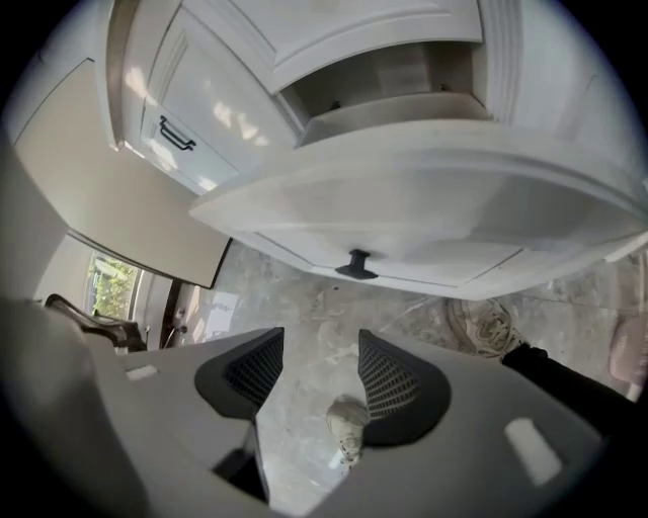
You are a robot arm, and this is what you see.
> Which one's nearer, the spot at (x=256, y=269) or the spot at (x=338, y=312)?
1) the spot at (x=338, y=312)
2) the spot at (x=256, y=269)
1
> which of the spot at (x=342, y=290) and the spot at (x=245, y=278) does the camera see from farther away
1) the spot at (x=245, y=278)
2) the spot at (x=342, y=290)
1
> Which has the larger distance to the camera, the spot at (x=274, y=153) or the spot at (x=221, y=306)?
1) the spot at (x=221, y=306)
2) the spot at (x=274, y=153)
1
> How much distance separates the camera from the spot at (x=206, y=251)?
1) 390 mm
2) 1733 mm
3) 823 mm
3
